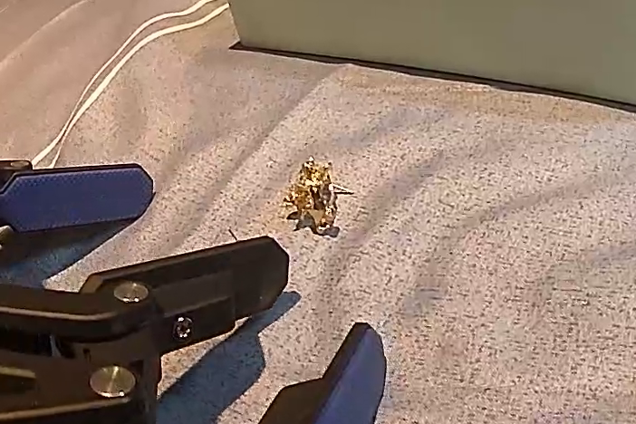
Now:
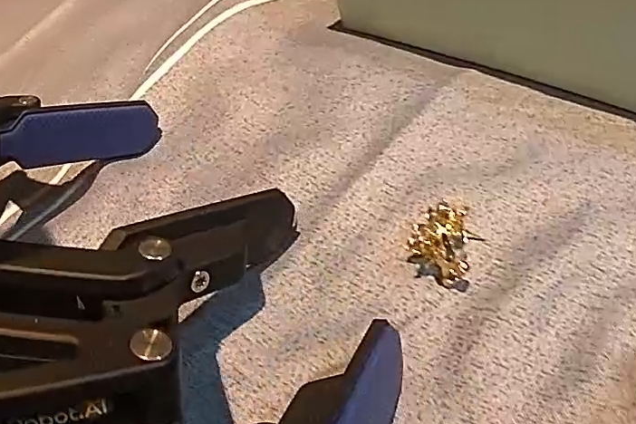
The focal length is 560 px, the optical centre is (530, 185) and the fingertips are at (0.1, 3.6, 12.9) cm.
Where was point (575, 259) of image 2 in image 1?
[426, 198]
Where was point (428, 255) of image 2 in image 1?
[302, 208]
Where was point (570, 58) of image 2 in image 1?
[434, 41]
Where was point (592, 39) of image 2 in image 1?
[442, 17]
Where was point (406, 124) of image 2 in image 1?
[289, 111]
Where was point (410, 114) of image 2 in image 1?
[293, 104]
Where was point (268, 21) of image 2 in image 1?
[178, 47]
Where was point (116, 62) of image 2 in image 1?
[51, 104]
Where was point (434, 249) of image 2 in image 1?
[305, 201]
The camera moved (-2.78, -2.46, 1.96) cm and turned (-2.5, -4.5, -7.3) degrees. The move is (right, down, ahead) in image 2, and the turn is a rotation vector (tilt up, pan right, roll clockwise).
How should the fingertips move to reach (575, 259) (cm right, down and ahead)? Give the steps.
Match in image 1: (426, 198)
Lens distortion: small
Corrected for the turn = (426, 198) rotated by (2.5, 4.5, 7.3) degrees = (472, 163)
Parallax in x = 472 − 575 = -103 px
Pixels from centre = 472 − 530 = -58 px
Depth = (focal length × move right − pixels from centre × move ahead) ÷ parallax = (560 × (-2.78) − (-58) × 1.96) ÷ (-103) = (-1556.8 − (-113.68)) ÷ (-103) = -1443.12 ÷ (-103) = 14.0 cm
Right of the camera = (x − centre x) × depth ÷ focal length = (575 − 530) × 14.0 ÷ 560 = 1.1 cm
Down from the camera = (y − centre y) × depth ÷ focal length = (259 − 185) × 14.0 ÷ 560 = 1.9 cm
From the fingertips = (right, down, depth) − fingertips = (1.1, 1.9, 14.0) − (0.1, 3.6, 12.9) = (1.0, -1.7, 1.1) cm
Would the fingertips close on that exact spot? no
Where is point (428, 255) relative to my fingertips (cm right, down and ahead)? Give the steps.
Match in image 1: (302, 208)
Lens distortion: large, but it has little effect on this depth
Corrected for the turn = (302, 208) rotated by (2.5, 4.5, 7.3) degrees = (352, 158)
Parallax in y = 158 − 255 = -97 px
Pixels from centre = 158 − 185 = -27 px
Depth = (focal length × move down − pixels from centre × move ahead) ÷ parallax = (560 × (-2.46) − (-27) × 1.96) ÷ (-97) = (-1377.6 − (-52.92)) ÷ (-97) = -1324.68 ÷ (-97) = 13.7 cm
Right of the camera = (x − centre x) × depth ÷ focal length = (428 − 530) × 13.7 ÷ 560 = -2.5 cm
Down from the camera = (y − centre y) × depth ÷ focal length = (255 − 185) × 13.7 ÷ 560 = 1.7 cm
From the fingertips = (right, down, depth) − fingertips = (-2.5, 1.7, 13.7) − (0.1, 3.6, 12.9) = (-2.6, -1.9, 0.8) cm
Would the fingertips close on that exact spot? maybe
